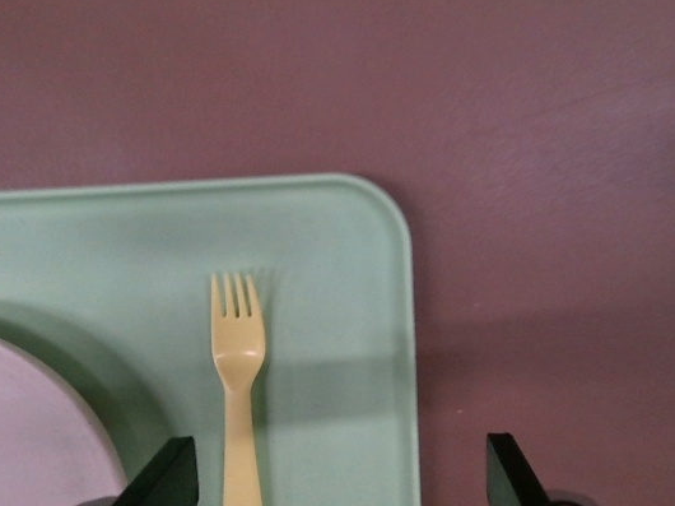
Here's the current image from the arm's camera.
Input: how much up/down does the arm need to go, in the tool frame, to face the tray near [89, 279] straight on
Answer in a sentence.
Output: Aligning the fingers with the tray, as seen in the wrist camera, takes a vertical move of 4.4 centimeters up.
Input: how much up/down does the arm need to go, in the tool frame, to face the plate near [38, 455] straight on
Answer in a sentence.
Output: Aligning the fingers with the plate near [38, 455], as seen in the wrist camera, takes a vertical move of 4.4 centimeters down.
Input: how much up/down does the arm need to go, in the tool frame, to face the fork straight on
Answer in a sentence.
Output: Aligning the fingers with the fork, as seen in the wrist camera, takes a vertical move of 2.2 centimeters up.
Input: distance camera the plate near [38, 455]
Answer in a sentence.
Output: The camera is separated from the plate near [38, 455] by 24.1 centimeters.
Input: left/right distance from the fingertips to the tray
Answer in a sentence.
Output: Compared with the fingertips, the tray sits off to the side by 12.3 centimeters left.
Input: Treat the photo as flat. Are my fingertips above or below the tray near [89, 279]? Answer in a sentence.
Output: In the photo, the fingertips are below the tray near [89, 279].
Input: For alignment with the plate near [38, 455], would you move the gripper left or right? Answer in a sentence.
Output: For alignment with the plate near [38, 455], the direction of travel is left.
